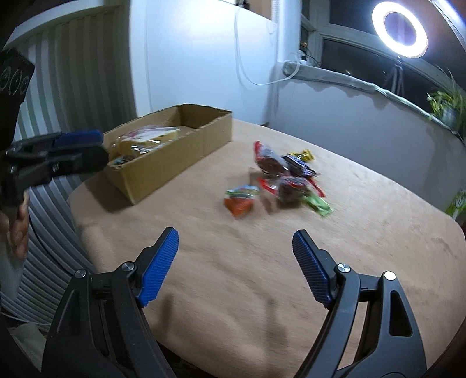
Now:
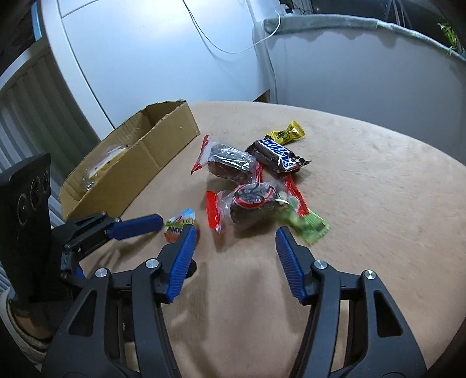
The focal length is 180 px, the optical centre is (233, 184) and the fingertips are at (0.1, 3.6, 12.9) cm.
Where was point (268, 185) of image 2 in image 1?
[302, 179]
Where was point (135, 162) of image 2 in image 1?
[192, 144]
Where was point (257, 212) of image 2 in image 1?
[297, 192]
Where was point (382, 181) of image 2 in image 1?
[361, 194]
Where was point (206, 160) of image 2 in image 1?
[264, 155]
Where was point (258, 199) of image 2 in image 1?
[300, 183]
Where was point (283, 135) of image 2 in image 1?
[300, 156]
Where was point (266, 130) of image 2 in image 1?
[287, 151]
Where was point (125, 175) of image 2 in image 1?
[180, 152]
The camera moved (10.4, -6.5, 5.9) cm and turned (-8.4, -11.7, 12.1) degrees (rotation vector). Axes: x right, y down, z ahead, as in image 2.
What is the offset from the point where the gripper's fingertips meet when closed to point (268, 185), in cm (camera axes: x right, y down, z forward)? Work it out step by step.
Same point in image 1: (302, 179)
Lens distortion: too large to triangulate
Estimated depth ≈ 14.6 cm
Right of the camera = (x − centre x) × depth ÷ focal length = (268 − 233) × 14.6 ÷ 180 = 2.8 cm
Down from the camera = (y − centre y) × depth ÷ focal length = (185 − 184) × 14.6 ÷ 180 = 0.1 cm
Offset = (right, down, depth) − fingertips = (2.8, 0.1, 14.6) − (0.1, 3.6, 12.9) = (2.7, -3.5, 1.7) cm
Between the fingers? no
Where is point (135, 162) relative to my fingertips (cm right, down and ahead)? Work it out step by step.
Same point in image 1: (192, 144)
Lens distortion: too large to triangulate
Estimated depth ≈ 21.1 cm
Right of the camera ≈ -12.9 cm
Down from the camera ≈ -3.0 cm
Offset = (right, down, depth) − fingertips = (-12.9, -3.0, 21.1) − (0.1, 3.6, 12.9) = (-13.0, -6.6, 8.2) cm
Between the fingers? no
